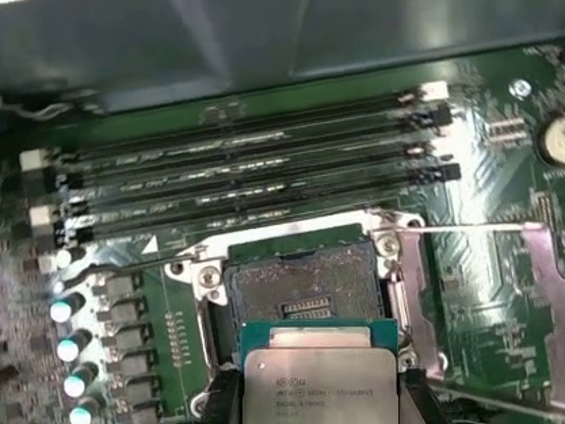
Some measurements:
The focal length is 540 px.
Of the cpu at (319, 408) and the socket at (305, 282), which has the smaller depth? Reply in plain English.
From the camera's viewpoint, the closer of the cpu at (319, 408) and the socket at (305, 282) is the cpu.
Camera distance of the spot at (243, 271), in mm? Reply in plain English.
The spot at (243, 271) sits 211 mm from the camera.
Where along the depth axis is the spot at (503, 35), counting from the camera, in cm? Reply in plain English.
Measured from the camera, the spot at (503, 35) is 19.7 cm away.
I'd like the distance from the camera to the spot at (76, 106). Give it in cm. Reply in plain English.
The spot at (76, 106) has a depth from the camera of 19.9 cm.
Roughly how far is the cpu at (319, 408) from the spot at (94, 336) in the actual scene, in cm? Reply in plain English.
The vector from the cpu at (319, 408) to the spot at (94, 336) has a length of 10.4 cm.
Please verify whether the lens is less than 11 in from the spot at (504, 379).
yes
